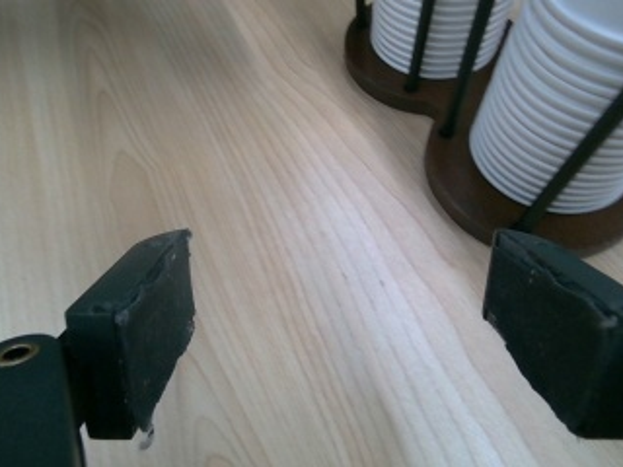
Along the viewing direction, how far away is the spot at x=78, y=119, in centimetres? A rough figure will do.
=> The camera is separated from the spot at x=78, y=119 by 26 cm.
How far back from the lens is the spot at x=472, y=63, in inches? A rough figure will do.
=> Relative to the camera, the spot at x=472, y=63 sits at a depth of 7 in.
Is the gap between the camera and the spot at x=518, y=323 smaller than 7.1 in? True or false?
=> true
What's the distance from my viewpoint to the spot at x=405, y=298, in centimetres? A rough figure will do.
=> The z-distance from the camera to the spot at x=405, y=298 is 19 cm.
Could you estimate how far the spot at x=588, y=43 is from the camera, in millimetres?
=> The spot at x=588, y=43 has a depth from the camera of 133 mm.
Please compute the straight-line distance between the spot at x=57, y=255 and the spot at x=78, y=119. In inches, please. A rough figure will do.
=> The segment joining the spot at x=57, y=255 and the spot at x=78, y=119 has a length of 4 in.
